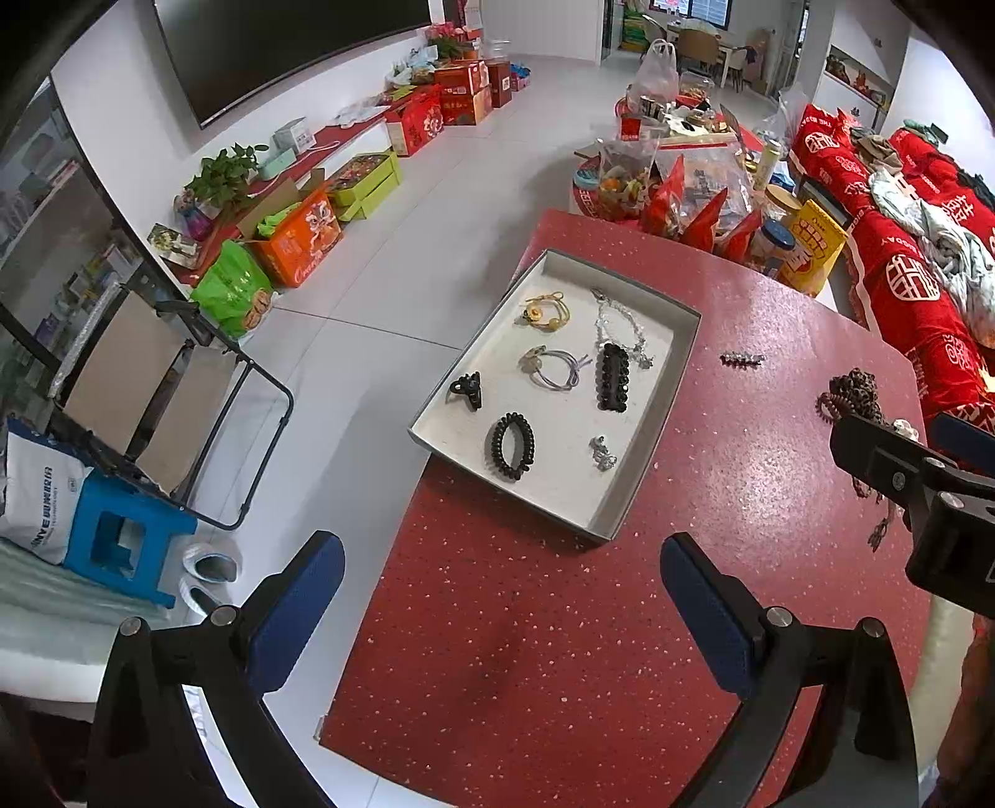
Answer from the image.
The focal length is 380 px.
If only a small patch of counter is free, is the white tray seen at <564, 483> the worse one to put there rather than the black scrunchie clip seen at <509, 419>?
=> Yes.
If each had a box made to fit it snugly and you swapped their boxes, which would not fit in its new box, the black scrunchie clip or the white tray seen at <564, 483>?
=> The white tray.
